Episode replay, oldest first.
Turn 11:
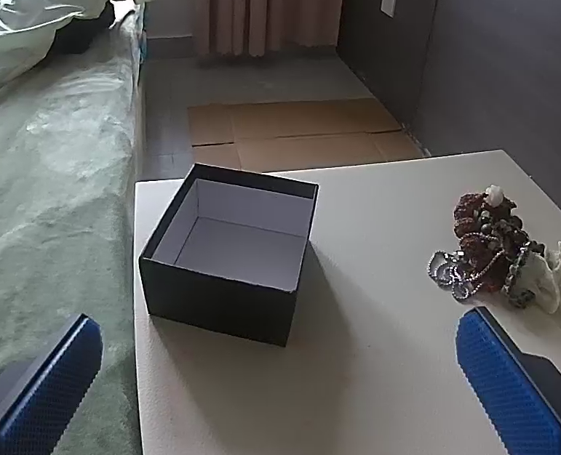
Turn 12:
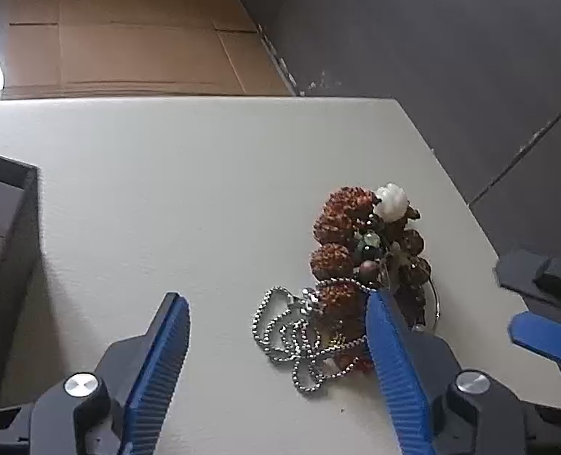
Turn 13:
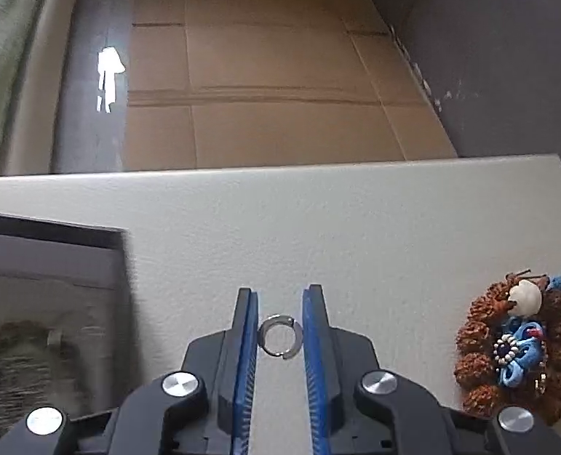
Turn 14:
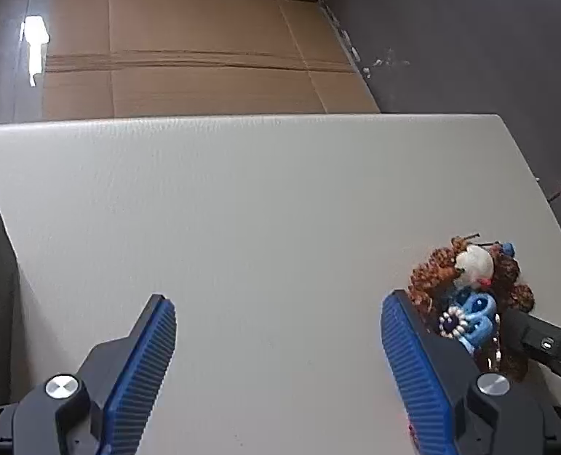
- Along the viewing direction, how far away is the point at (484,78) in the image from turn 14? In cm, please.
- 69.5 centimetres
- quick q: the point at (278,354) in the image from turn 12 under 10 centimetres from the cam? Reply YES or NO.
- NO
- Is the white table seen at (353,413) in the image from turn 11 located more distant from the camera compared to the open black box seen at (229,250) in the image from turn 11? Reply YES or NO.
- NO
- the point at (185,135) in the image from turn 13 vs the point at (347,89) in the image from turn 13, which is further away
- The point at (347,89) in the image from turn 13
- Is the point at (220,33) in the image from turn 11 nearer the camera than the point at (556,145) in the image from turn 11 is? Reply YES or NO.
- NO
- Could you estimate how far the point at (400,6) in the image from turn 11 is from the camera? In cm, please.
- 129.4 centimetres
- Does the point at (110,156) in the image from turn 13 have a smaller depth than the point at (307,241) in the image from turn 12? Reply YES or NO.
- NO
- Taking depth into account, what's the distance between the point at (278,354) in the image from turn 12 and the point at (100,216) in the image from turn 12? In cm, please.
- 11.0 centimetres
